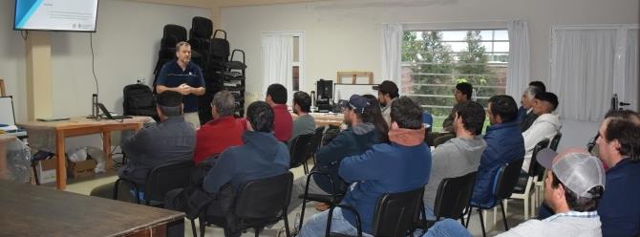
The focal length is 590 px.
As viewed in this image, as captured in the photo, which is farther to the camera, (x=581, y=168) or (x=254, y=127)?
(x=254, y=127)

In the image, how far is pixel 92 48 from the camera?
767 centimetres

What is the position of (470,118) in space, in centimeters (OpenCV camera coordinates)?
(92, 0, 362)

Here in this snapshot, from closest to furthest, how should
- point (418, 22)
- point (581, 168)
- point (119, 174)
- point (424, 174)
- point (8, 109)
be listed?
point (581, 168), point (424, 174), point (119, 174), point (8, 109), point (418, 22)

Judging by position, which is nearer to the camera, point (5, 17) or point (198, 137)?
point (198, 137)

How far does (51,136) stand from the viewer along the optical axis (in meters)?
6.09

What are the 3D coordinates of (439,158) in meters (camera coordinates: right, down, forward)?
(0.69, 0.23, 3.43)

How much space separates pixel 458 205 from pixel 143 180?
2.00 m

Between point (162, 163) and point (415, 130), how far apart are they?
1.73m

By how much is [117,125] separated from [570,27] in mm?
5247

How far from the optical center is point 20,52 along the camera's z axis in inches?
268

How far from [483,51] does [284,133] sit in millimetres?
3575

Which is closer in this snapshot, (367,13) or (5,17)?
(5,17)

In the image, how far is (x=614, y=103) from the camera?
6.18 metres

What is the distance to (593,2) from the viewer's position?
266 inches

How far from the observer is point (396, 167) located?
2912 millimetres

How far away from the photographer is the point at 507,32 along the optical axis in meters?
7.32

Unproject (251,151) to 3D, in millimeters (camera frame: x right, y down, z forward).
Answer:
(-379, 183, 3289)

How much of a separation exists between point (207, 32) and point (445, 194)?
623 cm

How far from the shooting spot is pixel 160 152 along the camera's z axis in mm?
3801

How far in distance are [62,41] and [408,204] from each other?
5756mm

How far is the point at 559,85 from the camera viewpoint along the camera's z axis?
23.2 ft

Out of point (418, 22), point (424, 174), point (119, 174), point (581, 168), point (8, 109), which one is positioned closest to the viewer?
point (581, 168)
